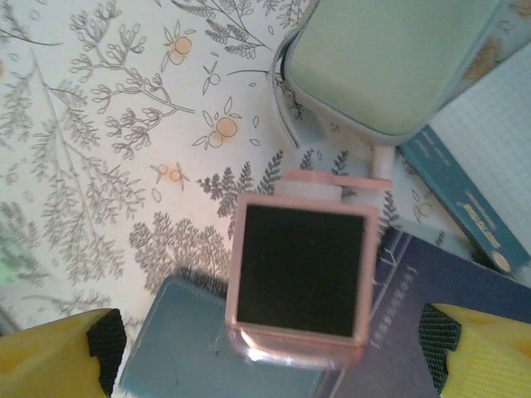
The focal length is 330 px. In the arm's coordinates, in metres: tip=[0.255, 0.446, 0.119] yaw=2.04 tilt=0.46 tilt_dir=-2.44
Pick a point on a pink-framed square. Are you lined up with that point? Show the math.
Pink-framed square: at (299, 274)
Where the gripper would land: (278, 297)
Gap right in the picture: about 0.008 m
Gap up in the picture: about 0.008 m
Picture right, in the arm's axes = (cos(yaw), sin(yaw)) = (cos(2.04), sin(2.04)) = (-0.452, 0.892)
Picture up, in the arm's axes = (-sin(yaw), cos(yaw)) = (-0.892, -0.452)
Move = gap right * picture right + gap up * picture up = 0.008 * (-0.452, 0.892) + 0.008 * (-0.892, -0.452) = (-0.011, 0.004) m
New position = tip + move = (0.255, 0.446) + (-0.011, 0.004) = (0.244, 0.450) m
Distance to move = sqrt((-0.011)^2 + 0.004^2) = 0.012 m
Lined up (within 0.02 m)? 0.012 < 0.02, so yes
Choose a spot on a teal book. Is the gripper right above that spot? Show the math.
Teal book: at (465, 199)
Where the gripper would land: (278, 297)
Gap right in the picture: about 0.093 m
Gap up in the picture: about 0.035 m
Picture right, in the arm's axes = (cos(yaw), sin(yaw)) = (cos(2.04), sin(2.04)) = (-0.452, 0.892)
Picture up, in the arm's axes = (-sin(yaw), cos(yaw)) = (-0.892, -0.452)
Move = gap right * picture right + gap up * picture up = 0.093 * (-0.452, 0.892) + 0.035 * (-0.892, -0.452) = (-0.073, 0.067) m
New position = tip + move = (0.255, 0.446) + (-0.073, 0.067) = (0.182, 0.513) m
Distance to move = sqrt((-0.073)^2 + 0.067^2) = 0.099 m
Lined up (within 0.02 m)? 0.099 >= 0.02, so no
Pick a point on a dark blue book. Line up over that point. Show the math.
Dark blue book: at (452, 278)
Where the gripper would land: (278, 297)
Gap right in the picture: about 0.086 m
Gap up in the picture: about -0.007 m (as if seen from straight overhead; perspective puts the point's pixel above the landing spot)
Picture right, in the arm's axes = (cos(yaw), sin(yaw)) = (cos(2.04), sin(2.04)) = (-0.452, 0.892)
Picture up, in the arm's axes = (-sin(yaw), cos(yaw)) = (-0.892, -0.452)
Move = gap right * picture right + gap up * picture up = 0.086 * (-0.452, 0.892) + (-0.007) * (-0.892, -0.452) = (-0.033, 0.080) m
New position = tip + move = (0.255, 0.446) + (-0.033, 0.080) = (0.222, 0.526) m
Distance to move = sqrt((-0.033)^2 + 0.080^2) = 0.087 m
Already lined up (within 0.02 m)? 0.087 >= 0.02, so no
